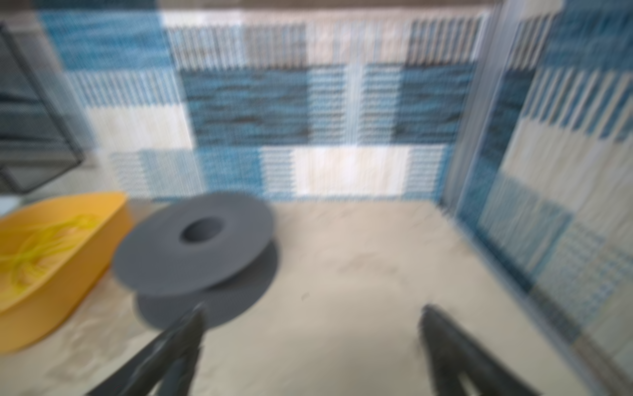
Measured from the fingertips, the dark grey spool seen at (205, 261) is 20.9 cm away.
